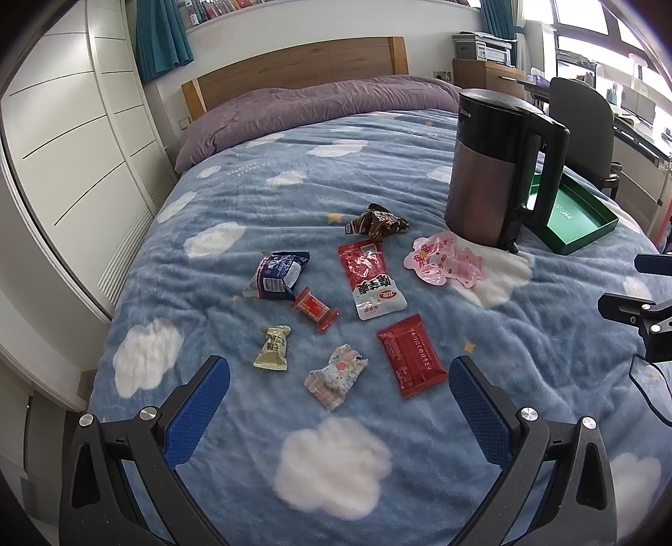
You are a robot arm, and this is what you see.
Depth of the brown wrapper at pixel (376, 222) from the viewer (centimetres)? The brown wrapper at pixel (376, 222) sits about 37.6 centimetres away.
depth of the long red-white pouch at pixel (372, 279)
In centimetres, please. Around 34.5 centimetres.
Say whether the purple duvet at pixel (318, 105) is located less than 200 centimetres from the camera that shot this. Yep
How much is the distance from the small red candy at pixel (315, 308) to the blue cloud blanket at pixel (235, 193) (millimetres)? I get 476 millimetres.
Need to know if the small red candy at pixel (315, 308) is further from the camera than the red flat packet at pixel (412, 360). Yep
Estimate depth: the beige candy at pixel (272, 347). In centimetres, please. 29.3 centimetres, roughly.
